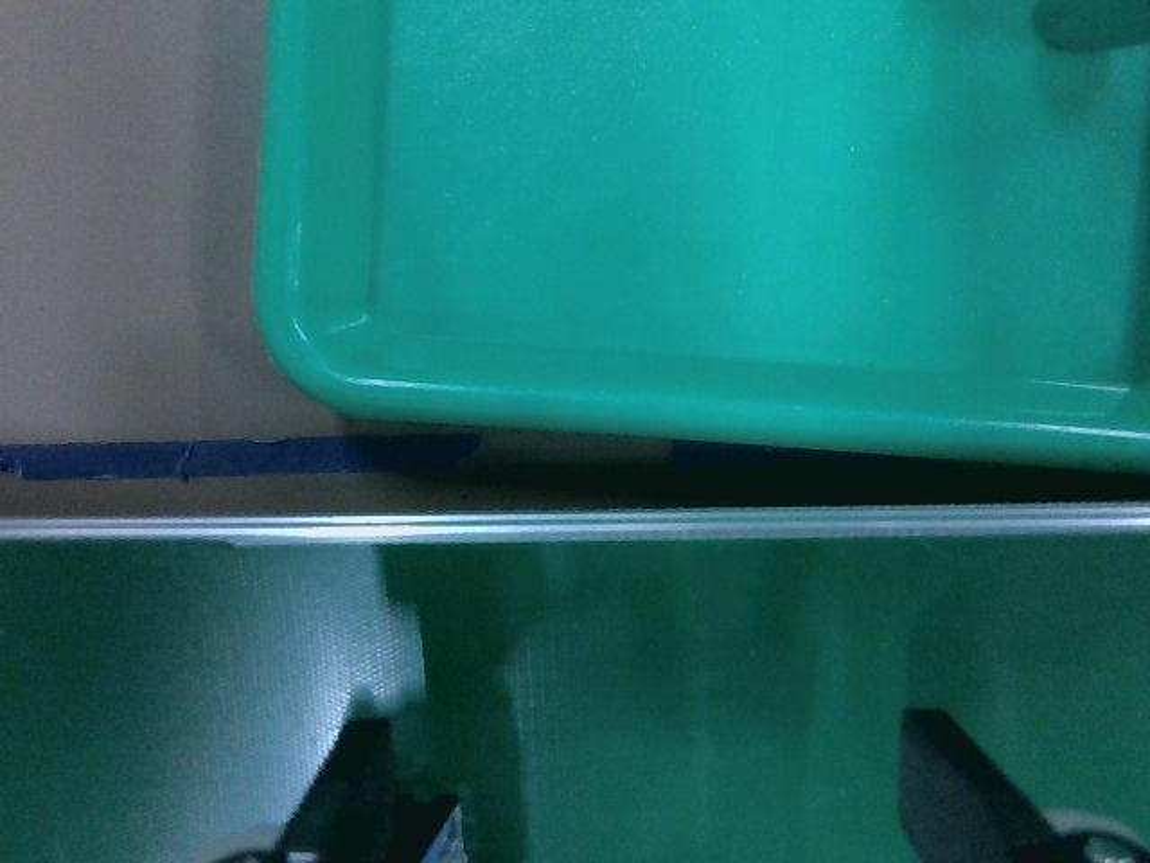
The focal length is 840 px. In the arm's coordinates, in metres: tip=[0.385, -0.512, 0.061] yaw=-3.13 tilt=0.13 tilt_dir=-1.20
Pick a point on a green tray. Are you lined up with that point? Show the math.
Green tray: pixel (820, 223)
Going straight down, the gripper lands at: (640, 732)
Offset right in the picture ≈ 0.050 m
Offset up in the picture ≈ 0.111 m
Picture right, in the arm's axes = (cos(yaw), sin(yaw)) = (cos(-3.13), sin(-3.13)) = (-1.000, -0.012)
Picture up, in the arm's axes = (-sin(yaw), cos(yaw)) = (0.012, -1.000)
Move = offset right * picture right + offset up * picture up = 0.050 * (-1.000, -0.012) + 0.111 * (0.012, -1.000) = (-0.049, -0.112) m
Goal = tip + move = (0.385, -0.512) + (-0.049, -0.112) = (0.336, -0.624) m
Distance to move = sqrt((-0.049)^2 + (-0.112)^2) = 0.122 m
Lined up (within 0.02 m)? 0.122 >= 0.02, so no
